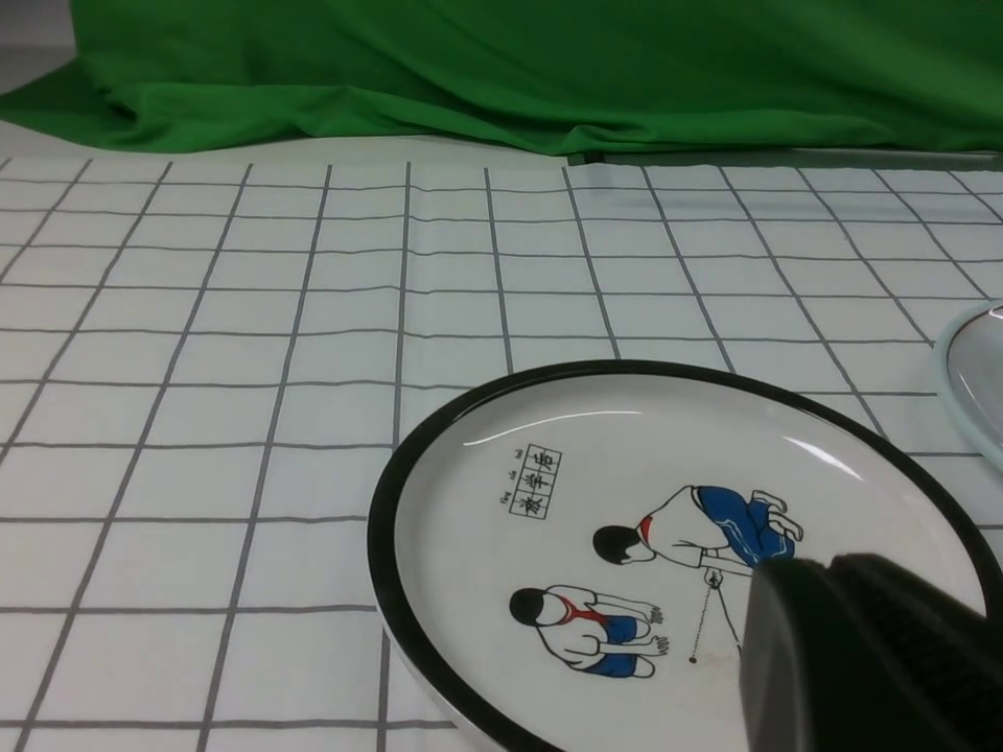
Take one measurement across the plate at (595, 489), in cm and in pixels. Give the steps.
Physical size: about 18.9 cm
Edge pixels: (369, 555), (992, 555)
Size in pixels = 992 - 369 = 623 px
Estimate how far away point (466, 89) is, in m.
0.614
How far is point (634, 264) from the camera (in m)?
0.488
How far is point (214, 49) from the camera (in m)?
0.609
